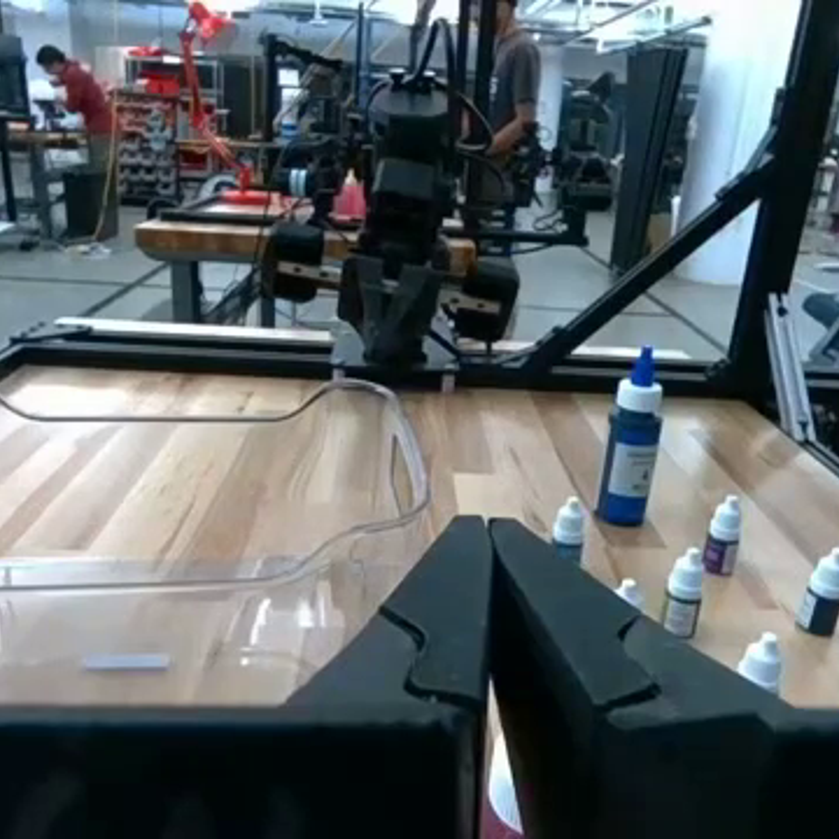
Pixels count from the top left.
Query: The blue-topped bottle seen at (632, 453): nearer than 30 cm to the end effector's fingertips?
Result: no
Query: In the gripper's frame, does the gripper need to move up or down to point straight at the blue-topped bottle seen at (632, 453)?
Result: down
